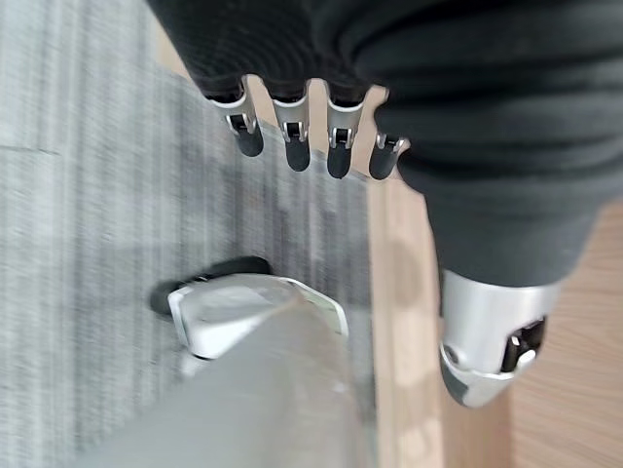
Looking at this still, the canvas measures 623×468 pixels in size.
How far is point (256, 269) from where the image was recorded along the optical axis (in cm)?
52.4

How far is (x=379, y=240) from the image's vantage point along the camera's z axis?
0.61 m

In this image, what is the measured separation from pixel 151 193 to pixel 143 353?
24.2 centimetres

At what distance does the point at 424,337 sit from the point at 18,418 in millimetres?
629

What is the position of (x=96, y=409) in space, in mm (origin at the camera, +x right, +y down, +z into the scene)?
(-307, 223, 421)

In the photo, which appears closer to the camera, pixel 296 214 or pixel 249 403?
pixel 249 403

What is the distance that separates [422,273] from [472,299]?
1.845 feet

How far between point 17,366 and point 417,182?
1.808 ft

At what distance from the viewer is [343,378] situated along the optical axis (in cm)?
19.0

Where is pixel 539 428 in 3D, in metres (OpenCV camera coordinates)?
(0.469, 0.379, 0.639)

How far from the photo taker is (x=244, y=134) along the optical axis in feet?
0.54

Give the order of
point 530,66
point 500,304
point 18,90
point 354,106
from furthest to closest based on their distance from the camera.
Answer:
point 18,90 → point 354,106 → point 500,304 → point 530,66

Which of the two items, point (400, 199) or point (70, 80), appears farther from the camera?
point (400, 199)

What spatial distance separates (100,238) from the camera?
443 mm

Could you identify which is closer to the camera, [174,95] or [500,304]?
[500,304]

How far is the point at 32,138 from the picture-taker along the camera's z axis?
0.42 meters

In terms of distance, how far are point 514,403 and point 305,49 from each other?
33.66 inches

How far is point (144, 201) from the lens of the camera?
46.8 cm

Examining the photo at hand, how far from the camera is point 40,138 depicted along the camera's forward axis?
41.9 cm

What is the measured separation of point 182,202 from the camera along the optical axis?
0.49 m

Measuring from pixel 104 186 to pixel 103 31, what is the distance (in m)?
0.24

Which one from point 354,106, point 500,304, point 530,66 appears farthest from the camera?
point 354,106

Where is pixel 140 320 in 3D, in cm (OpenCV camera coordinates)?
(-26.4, 10.5, 45.3)
